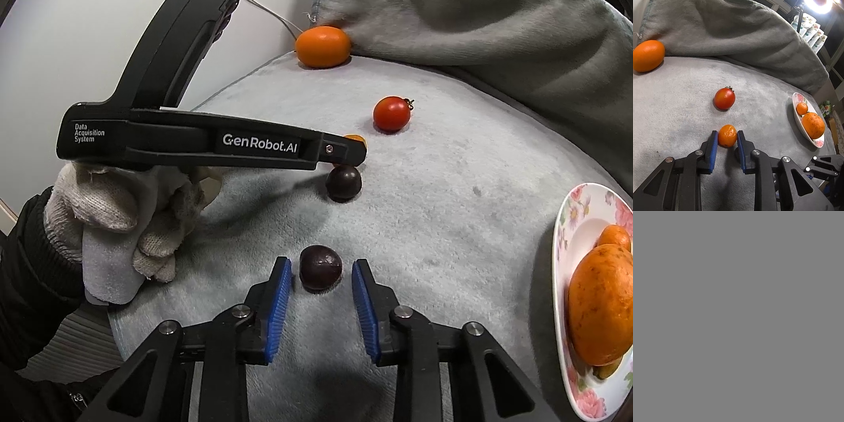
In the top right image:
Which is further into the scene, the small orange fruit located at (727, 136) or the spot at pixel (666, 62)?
The spot at pixel (666, 62) is farther.
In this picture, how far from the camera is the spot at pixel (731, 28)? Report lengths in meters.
Depth: 0.185 meters.
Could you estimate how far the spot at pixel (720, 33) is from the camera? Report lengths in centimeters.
Looks like 19.0 centimeters.
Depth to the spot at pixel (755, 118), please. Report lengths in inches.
Approximately 6.9 inches.
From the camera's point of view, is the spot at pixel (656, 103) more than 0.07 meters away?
Yes
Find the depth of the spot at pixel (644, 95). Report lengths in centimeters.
About 9.8 centimeters from the camera.
